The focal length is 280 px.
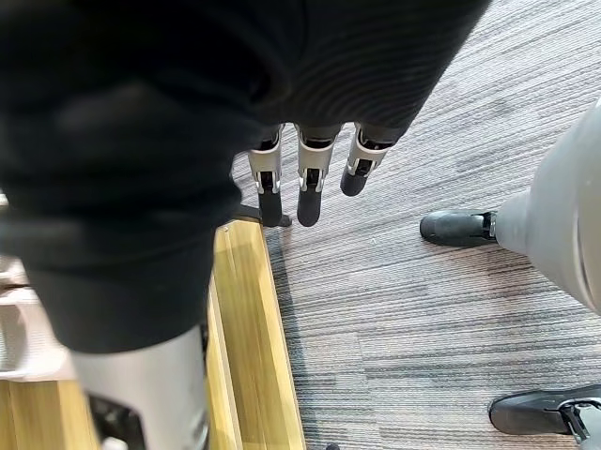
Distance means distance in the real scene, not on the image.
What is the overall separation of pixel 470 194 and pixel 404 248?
0.147m

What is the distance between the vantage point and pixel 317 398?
0.627 meters

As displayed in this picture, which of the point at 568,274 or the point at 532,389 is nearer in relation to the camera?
the point at 568,274

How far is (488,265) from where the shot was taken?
48.4 cm

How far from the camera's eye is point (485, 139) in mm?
487

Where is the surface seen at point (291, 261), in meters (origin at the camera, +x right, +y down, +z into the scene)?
(-0.001, 0.059, 0.666)

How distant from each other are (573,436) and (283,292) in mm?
552

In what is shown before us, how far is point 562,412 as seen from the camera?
1.333 feet

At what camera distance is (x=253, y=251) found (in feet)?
1.953

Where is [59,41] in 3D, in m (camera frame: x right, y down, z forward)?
(-0.027, -0.023, 0.033)

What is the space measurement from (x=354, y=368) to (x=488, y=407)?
9.24 inches

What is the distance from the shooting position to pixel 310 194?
0.166 meters

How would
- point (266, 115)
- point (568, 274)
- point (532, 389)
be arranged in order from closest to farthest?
1. point (266, 115)
2. point (568, 274)
3. point (532, 389)

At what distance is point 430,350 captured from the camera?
52.5 cm

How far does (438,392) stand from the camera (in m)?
0.518

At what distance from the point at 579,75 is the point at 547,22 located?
4.07 inches

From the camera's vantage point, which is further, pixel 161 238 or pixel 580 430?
pixel 580 430

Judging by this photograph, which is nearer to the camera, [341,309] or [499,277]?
[499,277]

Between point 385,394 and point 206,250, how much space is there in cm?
62.5

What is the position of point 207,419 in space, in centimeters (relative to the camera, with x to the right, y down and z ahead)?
(-2.0, 4.4, 6.8)

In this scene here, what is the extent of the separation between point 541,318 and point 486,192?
21.8 centimetres

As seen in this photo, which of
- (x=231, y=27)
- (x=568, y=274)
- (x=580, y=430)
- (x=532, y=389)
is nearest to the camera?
(x=231, y=27)

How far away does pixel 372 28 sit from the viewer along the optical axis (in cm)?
5.0
